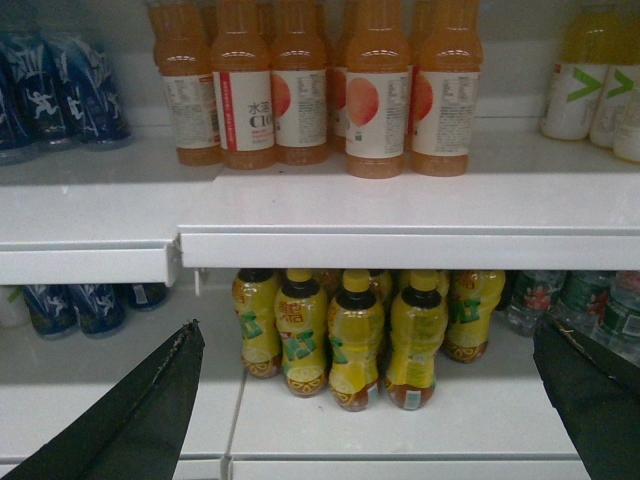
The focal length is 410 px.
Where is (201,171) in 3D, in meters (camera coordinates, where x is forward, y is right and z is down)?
(0.483, -0.152, -0.095)

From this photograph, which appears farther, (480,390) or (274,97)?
(480,390)

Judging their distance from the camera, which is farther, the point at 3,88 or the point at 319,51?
the point at 3,88

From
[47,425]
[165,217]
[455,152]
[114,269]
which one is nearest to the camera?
[114,269]

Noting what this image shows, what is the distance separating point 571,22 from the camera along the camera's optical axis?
0.528 m

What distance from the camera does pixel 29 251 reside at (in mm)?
328

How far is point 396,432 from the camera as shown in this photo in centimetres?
50.6

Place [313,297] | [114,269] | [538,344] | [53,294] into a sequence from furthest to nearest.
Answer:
[53,294], [313,297], [114,269], [538,344]

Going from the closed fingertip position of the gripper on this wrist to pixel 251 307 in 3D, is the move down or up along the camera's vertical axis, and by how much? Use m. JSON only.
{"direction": "down", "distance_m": 0.051}

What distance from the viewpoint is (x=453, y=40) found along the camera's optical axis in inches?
15.03

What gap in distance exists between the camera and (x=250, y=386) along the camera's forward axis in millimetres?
572

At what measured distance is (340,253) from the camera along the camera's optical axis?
12.97 inches

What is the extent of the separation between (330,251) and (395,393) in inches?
10.98

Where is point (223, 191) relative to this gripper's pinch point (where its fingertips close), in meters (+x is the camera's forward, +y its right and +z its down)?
(0.303, -0.114, -0.082)

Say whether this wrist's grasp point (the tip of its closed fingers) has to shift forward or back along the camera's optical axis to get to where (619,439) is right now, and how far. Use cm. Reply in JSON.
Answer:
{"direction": "back", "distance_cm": 2.4}

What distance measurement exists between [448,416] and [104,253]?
1.482 feet

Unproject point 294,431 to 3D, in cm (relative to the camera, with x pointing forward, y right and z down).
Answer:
(51.1, -4.2, 23.3)

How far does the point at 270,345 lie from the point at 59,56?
0.461m

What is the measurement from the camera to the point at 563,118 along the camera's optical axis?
0.552 meters

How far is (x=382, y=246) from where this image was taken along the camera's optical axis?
0.326m

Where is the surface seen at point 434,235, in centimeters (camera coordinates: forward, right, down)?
(32.4, 8.6, -1.2)

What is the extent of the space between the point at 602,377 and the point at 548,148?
0.538m

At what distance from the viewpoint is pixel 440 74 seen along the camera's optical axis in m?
0.389

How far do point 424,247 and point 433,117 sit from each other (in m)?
0.160

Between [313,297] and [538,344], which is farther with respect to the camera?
[313,297]

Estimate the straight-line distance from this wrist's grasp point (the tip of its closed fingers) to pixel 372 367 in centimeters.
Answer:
42.6

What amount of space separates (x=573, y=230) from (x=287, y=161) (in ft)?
1.003
